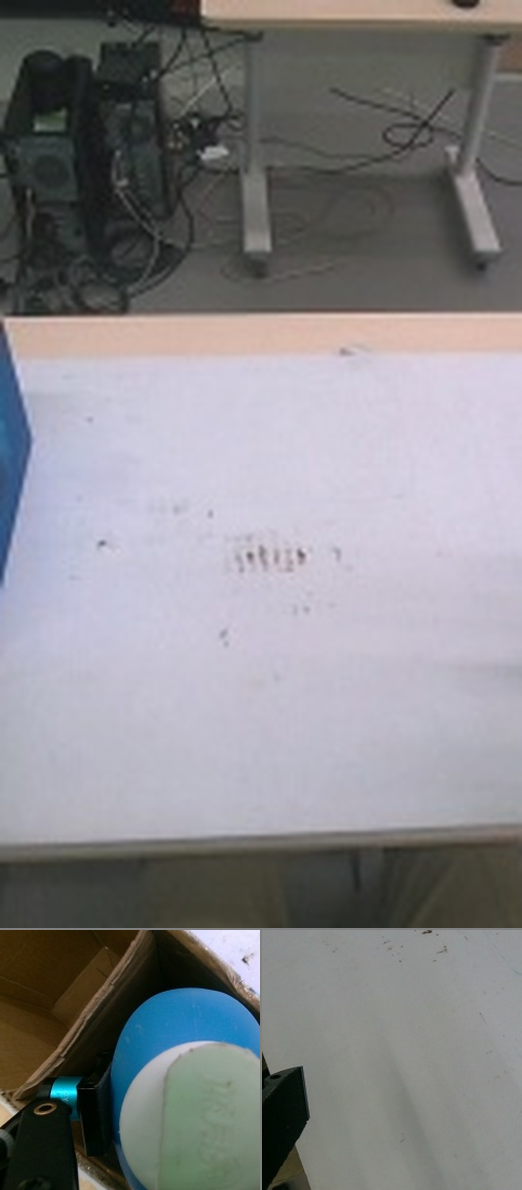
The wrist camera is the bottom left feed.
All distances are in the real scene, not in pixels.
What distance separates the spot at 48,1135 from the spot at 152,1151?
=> Roughly 0.028 meters
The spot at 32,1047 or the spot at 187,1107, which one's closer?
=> The spot at 187,1107
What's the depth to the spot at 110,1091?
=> Roughly 0.091 meters
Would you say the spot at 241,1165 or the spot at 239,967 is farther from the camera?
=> The spot at 239,967
